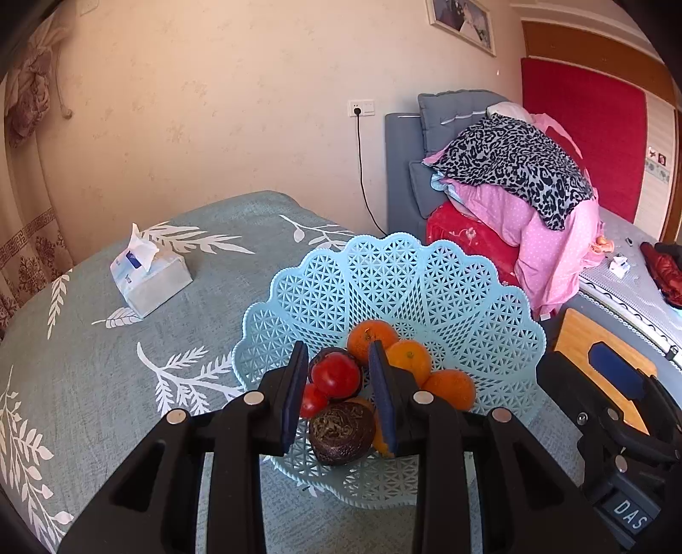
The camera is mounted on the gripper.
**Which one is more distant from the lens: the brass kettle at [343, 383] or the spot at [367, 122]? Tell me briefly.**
The camera can't see the brass kettle from here.

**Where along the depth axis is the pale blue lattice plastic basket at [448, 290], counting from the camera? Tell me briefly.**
Looks like 8.8 inches.

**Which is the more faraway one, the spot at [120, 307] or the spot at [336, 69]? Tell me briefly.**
The spot at [336, 69] is farther.

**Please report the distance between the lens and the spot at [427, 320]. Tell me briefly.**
8.9 inches.

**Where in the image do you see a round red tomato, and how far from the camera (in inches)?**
[336, 375], 6.2 inches

